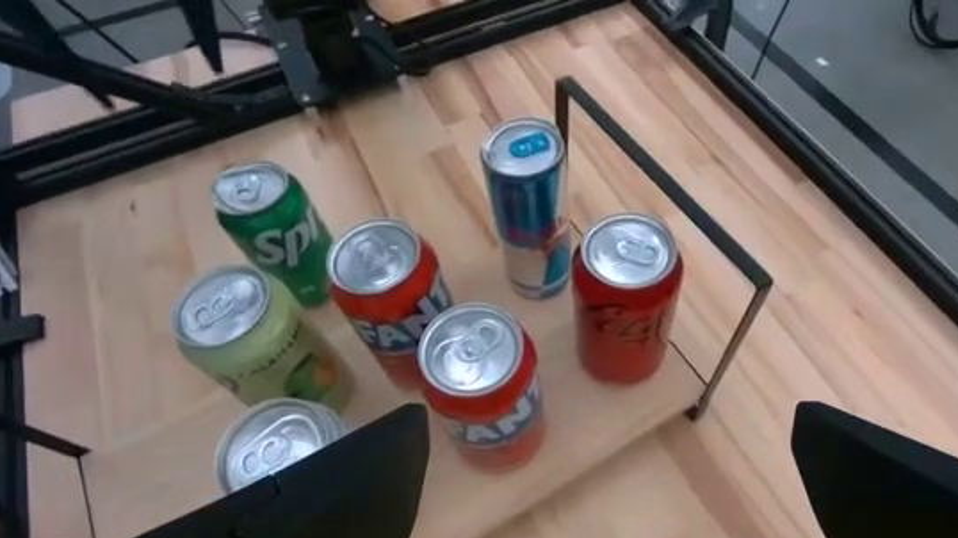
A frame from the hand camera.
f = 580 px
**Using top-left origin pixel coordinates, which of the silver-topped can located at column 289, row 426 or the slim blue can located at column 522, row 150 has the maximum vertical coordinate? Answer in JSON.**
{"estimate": "the silver-topped can"}

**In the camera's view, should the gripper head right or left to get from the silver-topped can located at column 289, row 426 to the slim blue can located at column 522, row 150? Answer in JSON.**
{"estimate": "right"}

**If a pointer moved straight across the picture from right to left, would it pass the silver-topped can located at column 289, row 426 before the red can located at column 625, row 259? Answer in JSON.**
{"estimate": "no"}

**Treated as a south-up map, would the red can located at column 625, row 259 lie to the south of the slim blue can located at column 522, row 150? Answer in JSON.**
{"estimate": "no"}

